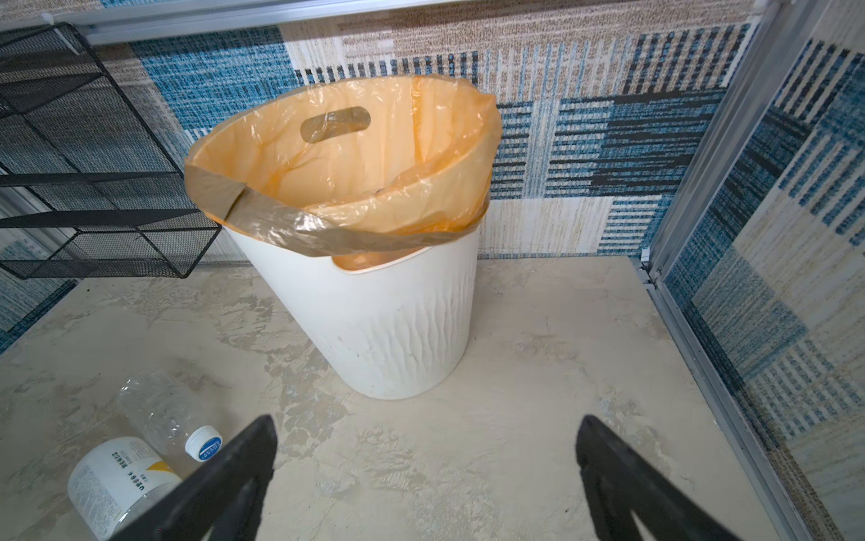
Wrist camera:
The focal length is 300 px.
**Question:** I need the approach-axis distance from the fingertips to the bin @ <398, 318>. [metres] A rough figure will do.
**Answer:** 0.17

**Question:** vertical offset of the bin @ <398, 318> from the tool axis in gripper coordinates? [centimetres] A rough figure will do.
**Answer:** 7 down

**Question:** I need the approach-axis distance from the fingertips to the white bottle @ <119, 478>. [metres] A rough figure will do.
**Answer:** 0.12

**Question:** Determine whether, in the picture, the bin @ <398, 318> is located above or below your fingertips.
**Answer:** above

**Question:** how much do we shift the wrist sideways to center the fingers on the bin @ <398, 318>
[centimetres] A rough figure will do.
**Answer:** 3 to the left

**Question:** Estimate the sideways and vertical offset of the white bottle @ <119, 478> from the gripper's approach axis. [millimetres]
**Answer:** 319 to the left, 232 down

